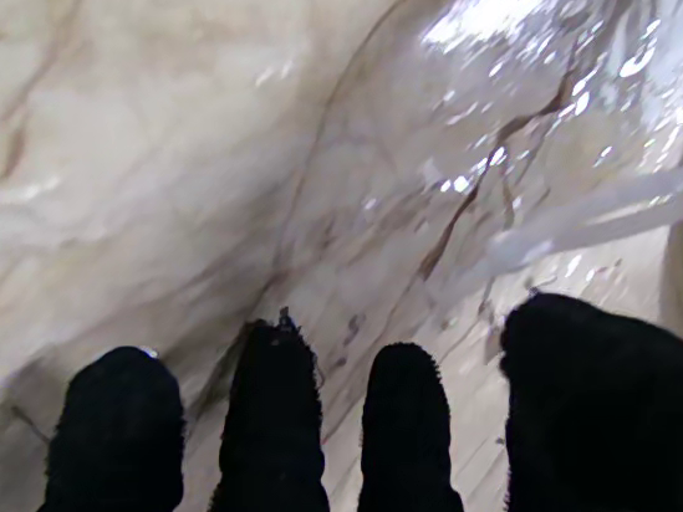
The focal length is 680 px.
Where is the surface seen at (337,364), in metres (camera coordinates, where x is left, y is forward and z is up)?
(0.001, 0.184, -0.030)

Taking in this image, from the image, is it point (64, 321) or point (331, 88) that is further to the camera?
point (331, 88)

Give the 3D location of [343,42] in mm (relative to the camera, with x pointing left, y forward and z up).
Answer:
(-1, 141, 42)

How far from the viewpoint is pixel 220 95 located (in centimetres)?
12.2

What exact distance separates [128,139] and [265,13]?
34 mm

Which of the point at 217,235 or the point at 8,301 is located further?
the point at 217,235

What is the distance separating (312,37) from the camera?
0.438 ft

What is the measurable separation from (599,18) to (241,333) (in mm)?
165

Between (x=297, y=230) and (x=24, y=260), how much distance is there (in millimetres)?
60

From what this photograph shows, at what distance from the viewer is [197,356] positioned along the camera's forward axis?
140 millimetres

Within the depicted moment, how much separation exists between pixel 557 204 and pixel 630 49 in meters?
0.066

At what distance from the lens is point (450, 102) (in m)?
0.180

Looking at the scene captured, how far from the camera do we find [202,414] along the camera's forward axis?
0.487ft

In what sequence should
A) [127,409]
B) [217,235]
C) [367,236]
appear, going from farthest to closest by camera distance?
1. [367,236]
2. [217,235]
3. [127,409]

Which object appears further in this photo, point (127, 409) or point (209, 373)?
point (209, 373)

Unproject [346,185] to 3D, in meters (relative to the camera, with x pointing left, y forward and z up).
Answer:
(-0.001, 0.158, 0.016)

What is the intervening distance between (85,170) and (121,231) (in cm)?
1.3

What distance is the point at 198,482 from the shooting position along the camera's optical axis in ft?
0.502

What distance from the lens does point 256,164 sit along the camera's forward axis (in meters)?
0.134

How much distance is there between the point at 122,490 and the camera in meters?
0.091

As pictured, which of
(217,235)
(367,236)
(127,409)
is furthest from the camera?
(367,236)

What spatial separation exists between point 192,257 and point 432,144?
7.7 centimetres

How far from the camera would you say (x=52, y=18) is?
9.6cm
